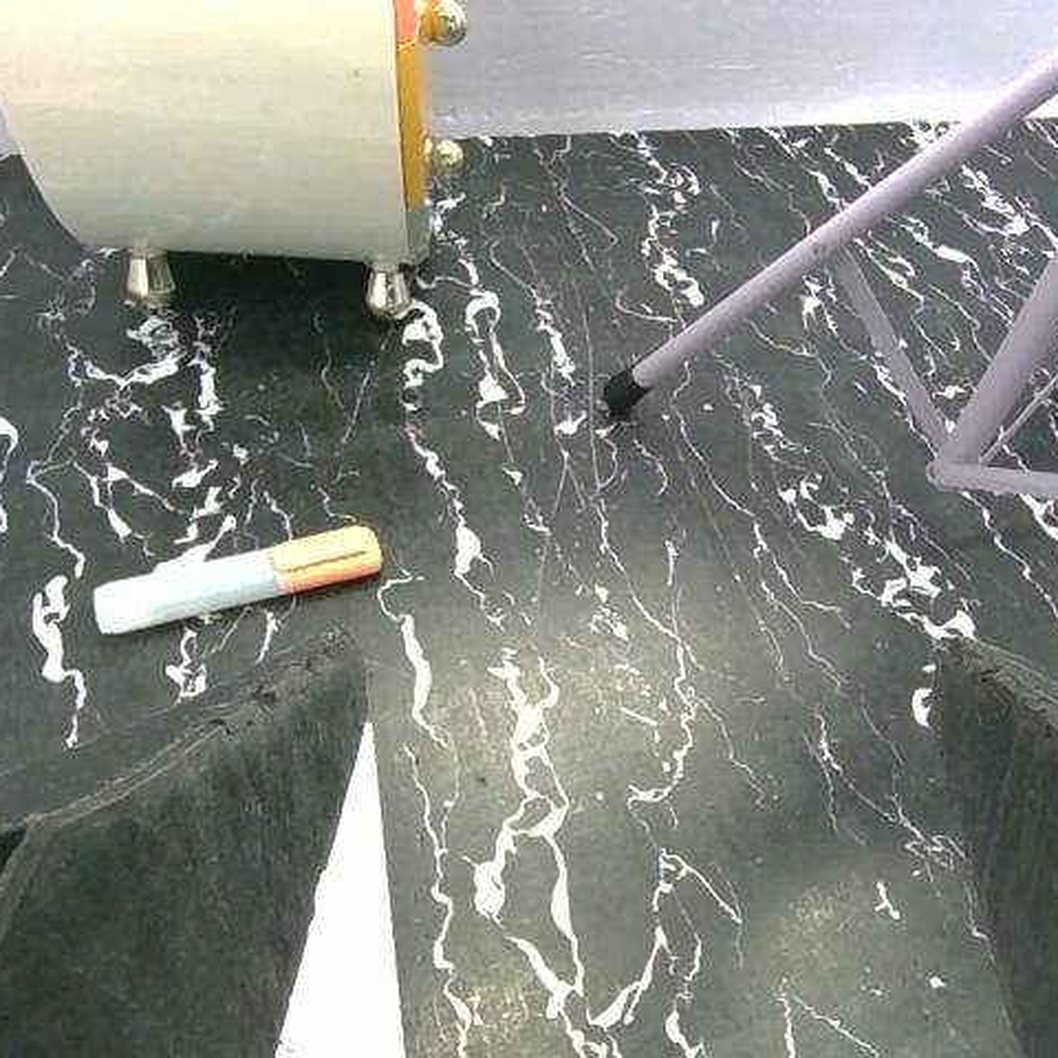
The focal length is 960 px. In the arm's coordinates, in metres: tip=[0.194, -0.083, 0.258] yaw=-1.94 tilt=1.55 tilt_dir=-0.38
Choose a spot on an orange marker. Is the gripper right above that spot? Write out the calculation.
Orange marker: pixel (175, 594)
Going straight down, the gripper lands at: (527, 1009)
Offset right in the image ~ -0.162 m
Offset up in the image ~ 0.154 m
Image right, in the arm's axes = (cos(yaw), sin(yaw)) = (cos(-1.94), sin(-1.94)) = (-0.361, -0.933)
Image up, in the arm's axes = (-sin(yaw), cos(yaw)) = (0.933, -0.361)
Move = offset right * image right + offset up * image up = -0.162 * (-0.361, -0.933) + 0.154 * (0.933, -0.361) = (0.202, 0.096) m
Target = tip + move = (0.194, -0.083) + (0.202, 0.096) = (0.396, 0.013) m
Distance to move = sqrt(0.202**2 + 0.096**2) = 0.224 m
Lined up (within 0.02 m)? 0.224 >= 0.02, so no
